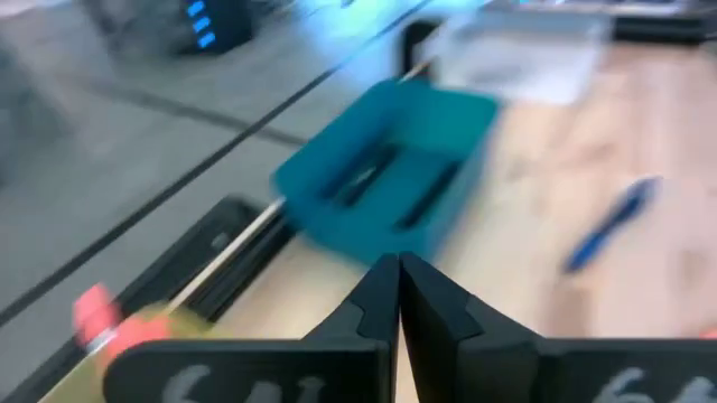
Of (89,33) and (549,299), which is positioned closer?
(549,299)

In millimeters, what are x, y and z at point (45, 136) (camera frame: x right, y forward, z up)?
(-1903, 2155, 415)

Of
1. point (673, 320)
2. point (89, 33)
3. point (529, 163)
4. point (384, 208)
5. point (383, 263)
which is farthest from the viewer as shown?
point (89, 33)

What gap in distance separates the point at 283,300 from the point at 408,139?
215 millimetres

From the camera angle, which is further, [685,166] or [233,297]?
[685,166]

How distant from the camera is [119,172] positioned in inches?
70.98

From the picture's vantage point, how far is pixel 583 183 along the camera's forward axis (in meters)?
0.325

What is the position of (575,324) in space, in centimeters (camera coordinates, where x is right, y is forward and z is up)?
(13.6, 23.0, -7.6)

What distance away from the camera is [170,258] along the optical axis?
64.4 centimetres

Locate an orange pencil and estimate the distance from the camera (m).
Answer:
(106, 317), 0.177 m

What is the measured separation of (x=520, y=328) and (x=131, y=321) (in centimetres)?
18.9

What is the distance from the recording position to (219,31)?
274.5 cm

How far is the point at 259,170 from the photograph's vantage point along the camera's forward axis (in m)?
1.701

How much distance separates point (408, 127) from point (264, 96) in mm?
2073

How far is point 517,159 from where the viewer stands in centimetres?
35.8

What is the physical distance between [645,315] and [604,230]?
0.071 meters

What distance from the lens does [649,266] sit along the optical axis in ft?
0.836

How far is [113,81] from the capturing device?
2.670 meters
